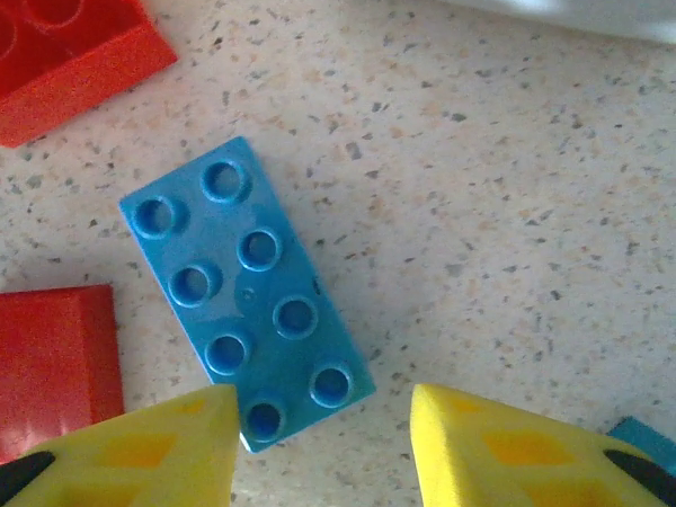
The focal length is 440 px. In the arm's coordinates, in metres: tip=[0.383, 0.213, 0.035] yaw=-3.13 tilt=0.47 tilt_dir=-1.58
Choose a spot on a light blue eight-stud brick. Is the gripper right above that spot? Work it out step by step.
Light blue eight-stud brick: pixel (250, 294)
Spot straight below the gripper: (323, 394)
Error right in the image ≈ -0.016 m
Error up in the image ≈ 0.023 m
Image right, in the arm's axes = (cos(yaw), sin(yaw)) = (cos(-3.13), sin(-3.13)) = (-1.000, -0.012)
Image up, in the arm's axes = (-sin(yaw), cos(yaw)) = (0.012, -1.000)
Move = error right × image right + error up × image up = -0.016 × (-1.000, -0.012) + 0.023 × (0.012, -1.000) = (0.016, -0.023) m
Target = tip + move = (0.383, 0.213) + (0.016, -0.023) = (0.399, 0.190) m
Distance to move = √(0.016² + (-0.023)²) = 0.028 m
Lined up (within 0.02 m)? 0.028 ≥ 0.02, so no
